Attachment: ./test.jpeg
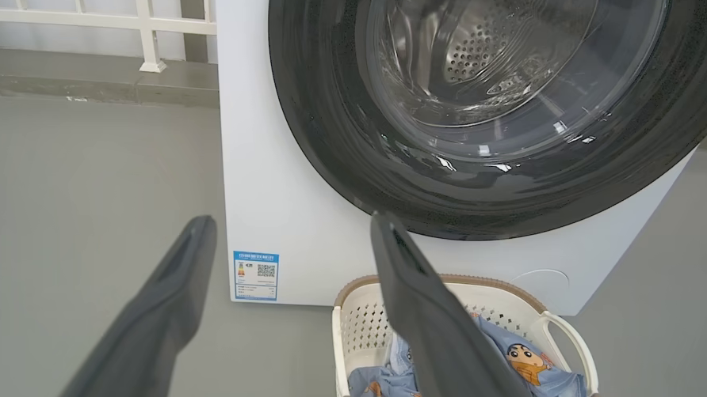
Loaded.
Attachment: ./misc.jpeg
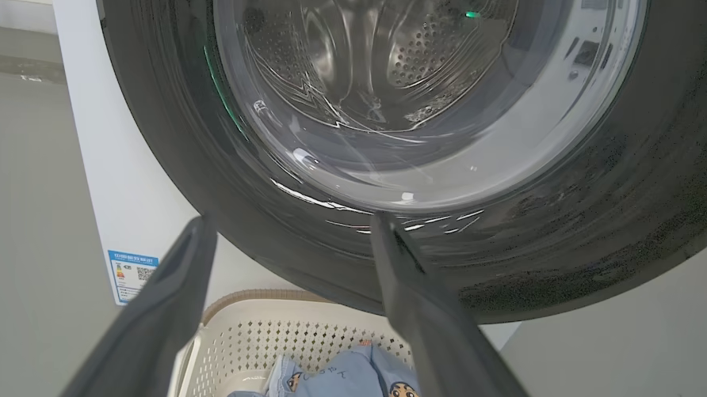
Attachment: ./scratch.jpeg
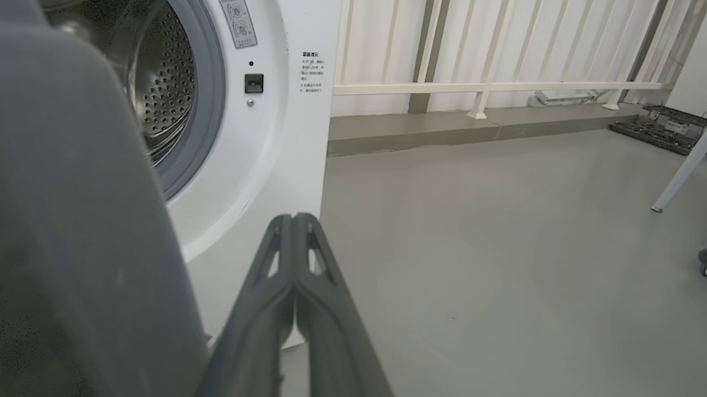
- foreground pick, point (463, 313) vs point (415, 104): Point (463, 313)
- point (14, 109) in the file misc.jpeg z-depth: 86.5 cm
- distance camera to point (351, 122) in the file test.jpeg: 41.8 cm
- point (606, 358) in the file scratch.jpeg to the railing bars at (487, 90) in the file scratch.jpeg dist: 117.7 cm
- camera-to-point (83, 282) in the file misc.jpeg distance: 56.8 cm
